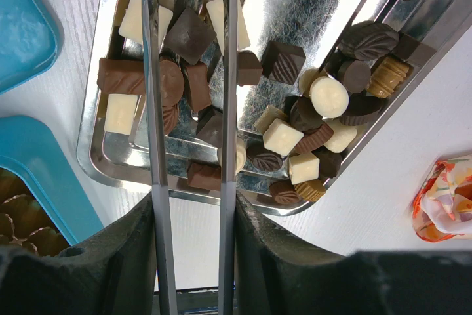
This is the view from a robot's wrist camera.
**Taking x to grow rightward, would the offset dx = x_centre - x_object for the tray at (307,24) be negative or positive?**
Negative

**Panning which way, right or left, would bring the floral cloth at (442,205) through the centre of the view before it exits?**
Right

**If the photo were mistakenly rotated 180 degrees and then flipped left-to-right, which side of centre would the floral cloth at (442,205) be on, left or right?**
Right

